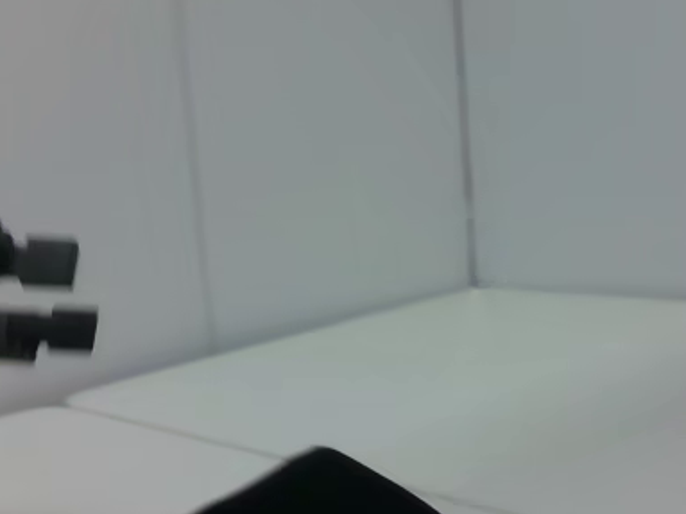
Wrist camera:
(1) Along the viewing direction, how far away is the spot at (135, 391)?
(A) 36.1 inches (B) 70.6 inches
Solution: A
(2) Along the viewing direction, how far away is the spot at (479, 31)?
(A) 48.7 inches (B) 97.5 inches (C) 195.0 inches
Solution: A
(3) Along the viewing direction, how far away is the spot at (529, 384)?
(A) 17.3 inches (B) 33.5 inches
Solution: B
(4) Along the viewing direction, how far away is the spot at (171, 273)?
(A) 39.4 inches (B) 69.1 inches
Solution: A
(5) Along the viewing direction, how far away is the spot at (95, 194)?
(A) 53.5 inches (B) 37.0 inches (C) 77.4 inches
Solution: B
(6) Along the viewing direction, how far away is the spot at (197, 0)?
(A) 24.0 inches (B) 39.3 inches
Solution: B
